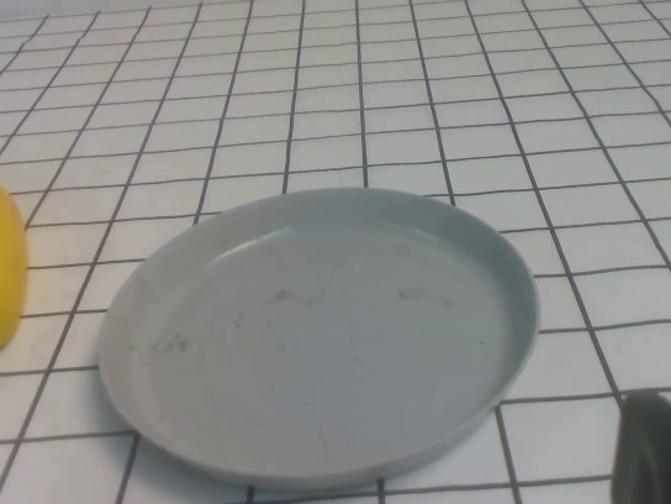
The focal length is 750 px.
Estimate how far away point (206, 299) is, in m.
0.361
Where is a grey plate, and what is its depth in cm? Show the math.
Location: (315, 326)
Edge pixels: (99, 338), (534, 338)
Apparent size = 534 − 99 = 435 px
Actual size ≈ 18.5 cm
Distance = focal length × actual size / apparent size = 750 × 18.5 / 435 = 31.9 cm
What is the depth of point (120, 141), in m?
0.496
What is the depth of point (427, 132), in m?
0.484
